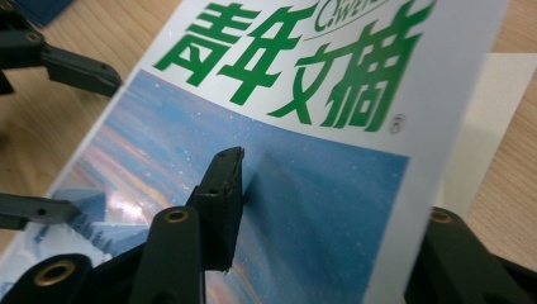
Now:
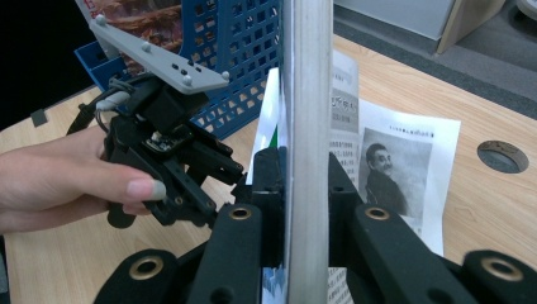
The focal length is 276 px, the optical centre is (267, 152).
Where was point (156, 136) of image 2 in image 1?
out of view
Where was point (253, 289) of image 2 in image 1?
on the gripper
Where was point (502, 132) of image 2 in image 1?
out of view
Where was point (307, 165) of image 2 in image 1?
moved
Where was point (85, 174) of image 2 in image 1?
out of view
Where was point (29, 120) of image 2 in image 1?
out of view
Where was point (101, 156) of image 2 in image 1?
out of view
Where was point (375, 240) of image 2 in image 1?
on the gripper
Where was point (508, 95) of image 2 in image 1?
out of view
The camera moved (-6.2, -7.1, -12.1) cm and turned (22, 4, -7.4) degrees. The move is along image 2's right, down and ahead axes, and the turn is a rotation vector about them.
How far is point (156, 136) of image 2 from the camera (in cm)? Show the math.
Same point in image 1: out of view, so can't triangulate
Depth by eye: about 19.1 cm
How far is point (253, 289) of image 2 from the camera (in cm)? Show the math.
Same point in image 1: it moves with the camera, so can't triangulate
Depth by eye: about 4.9 cm
